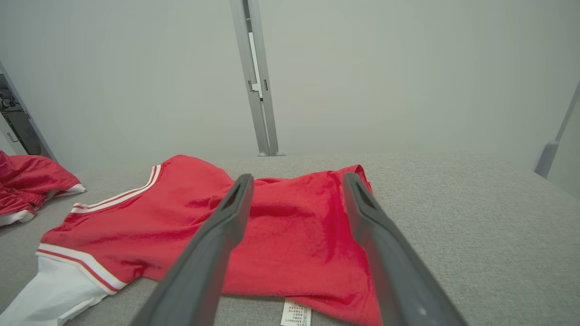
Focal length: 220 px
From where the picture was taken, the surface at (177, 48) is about 72.1 centimeters away.
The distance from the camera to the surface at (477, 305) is 18.8 centimeters.
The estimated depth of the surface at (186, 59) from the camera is 73.4 centimeters.
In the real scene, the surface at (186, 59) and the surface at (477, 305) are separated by 87.8 centimeters, point to point.
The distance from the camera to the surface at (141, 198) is 37.1 centimeters.
